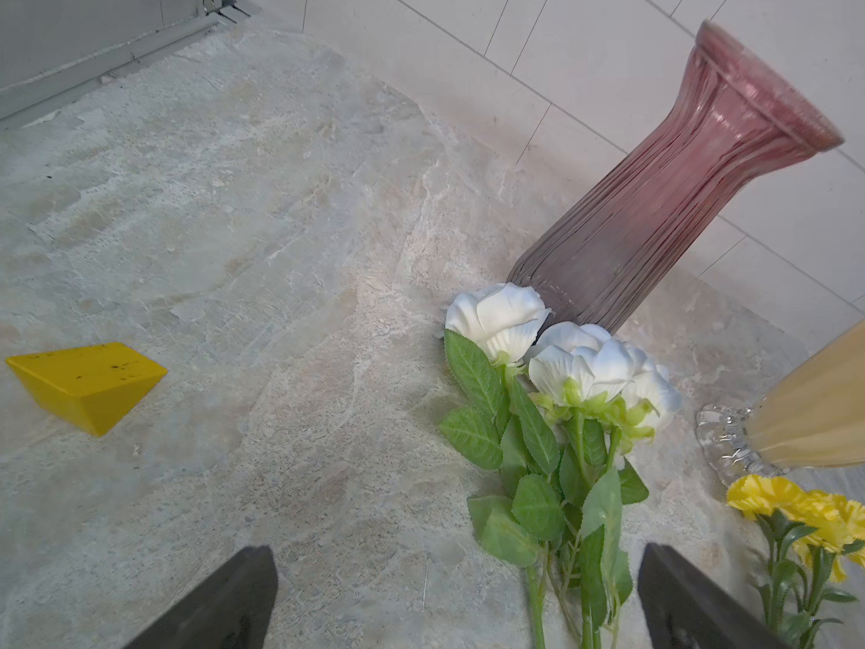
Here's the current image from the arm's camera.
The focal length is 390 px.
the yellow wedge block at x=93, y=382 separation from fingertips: 17 cm
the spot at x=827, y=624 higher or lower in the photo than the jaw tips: lower
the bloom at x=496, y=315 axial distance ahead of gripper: 18 cm
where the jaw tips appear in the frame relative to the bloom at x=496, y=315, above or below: below
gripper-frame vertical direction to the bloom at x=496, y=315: down
